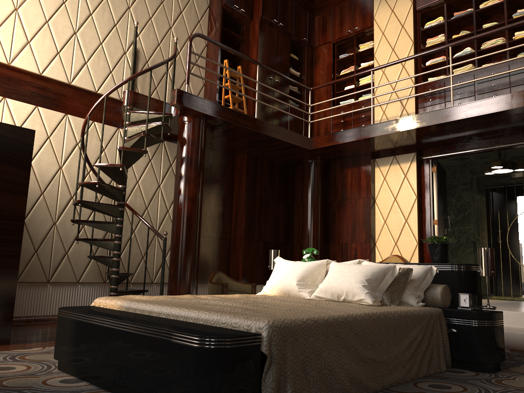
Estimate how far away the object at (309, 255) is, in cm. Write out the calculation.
Opposite edges: (302, 254), (318, 254)
Physical size ~ 14.8 cm
Size in the image = 318 - 302 = 16 px
Focal length ~ 450 px
Depth = focal length * physical size / size in the image = 450 * 14.8 / 16 = 416.2 cm
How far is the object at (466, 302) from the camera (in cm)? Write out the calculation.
Opposite edges: (458, 301), (474, 301)
Physical size ~ 10.4 cm
Size in the image = 474 - 458 = 16 px
Depth = focal length * physical size / size in the image = 450 * 10.4 / 16 = 292.5 cm
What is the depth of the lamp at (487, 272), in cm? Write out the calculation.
Opposite edges: (485, 247), (488, 309)
Physical size ~ 40.0 cm
Size in the image = sqrt((488 - 485)**2 + (309 - 247)**2) = 62 px
Depth = focal length * physical size / size in the image = 450 * 40.0 / 62 = 290.3 cm
